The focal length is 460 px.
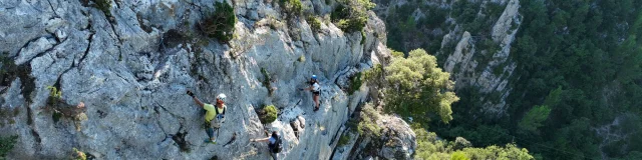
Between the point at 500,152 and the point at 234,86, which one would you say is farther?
the point at 500,152

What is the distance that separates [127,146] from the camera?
1509 cm

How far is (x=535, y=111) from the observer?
60500mm

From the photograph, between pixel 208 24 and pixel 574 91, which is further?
pixel 574 91

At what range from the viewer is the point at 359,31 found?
28.0m

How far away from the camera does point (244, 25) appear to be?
19.6m

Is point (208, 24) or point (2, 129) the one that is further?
point (208, 24)

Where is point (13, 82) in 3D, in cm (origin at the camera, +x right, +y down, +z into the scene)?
(-862, 7, 1290)

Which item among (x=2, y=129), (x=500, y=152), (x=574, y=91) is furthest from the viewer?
(x=574, y=91)

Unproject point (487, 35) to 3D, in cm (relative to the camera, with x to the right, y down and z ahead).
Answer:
(2330, -627, 6456)

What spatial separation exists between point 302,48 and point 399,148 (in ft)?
30.5

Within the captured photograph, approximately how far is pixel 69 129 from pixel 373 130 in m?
16.4

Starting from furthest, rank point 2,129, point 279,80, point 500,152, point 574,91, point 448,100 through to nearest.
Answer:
point 574,91 > point 500,152 > point 448,100 > point 279,80 > point 2,129

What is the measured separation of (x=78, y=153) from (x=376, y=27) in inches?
898

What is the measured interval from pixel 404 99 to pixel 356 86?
5.49 metres

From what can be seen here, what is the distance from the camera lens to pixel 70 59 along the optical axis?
13891mm

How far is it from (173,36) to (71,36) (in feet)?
11.2

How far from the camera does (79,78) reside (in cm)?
1388

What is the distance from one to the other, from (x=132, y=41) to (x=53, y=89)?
9.98 feet

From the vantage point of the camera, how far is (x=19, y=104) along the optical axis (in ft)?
42.5

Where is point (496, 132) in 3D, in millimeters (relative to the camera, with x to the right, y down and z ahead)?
(22467, 6759, 59031)

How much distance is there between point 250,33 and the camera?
64.2 feet

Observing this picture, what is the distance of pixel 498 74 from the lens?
6425 cm
